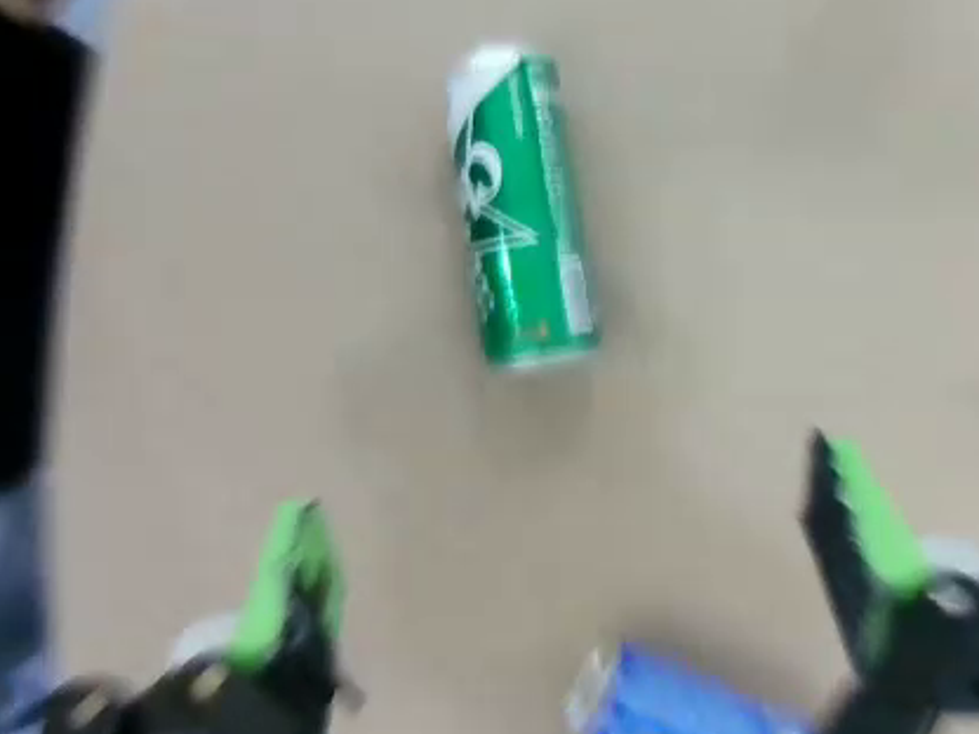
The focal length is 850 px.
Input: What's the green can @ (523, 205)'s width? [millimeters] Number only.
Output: 50
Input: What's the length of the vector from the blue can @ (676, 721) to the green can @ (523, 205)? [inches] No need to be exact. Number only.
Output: 9
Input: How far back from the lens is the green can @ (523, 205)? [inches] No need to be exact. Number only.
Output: 14
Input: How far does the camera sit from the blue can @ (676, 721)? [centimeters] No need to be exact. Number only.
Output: 34
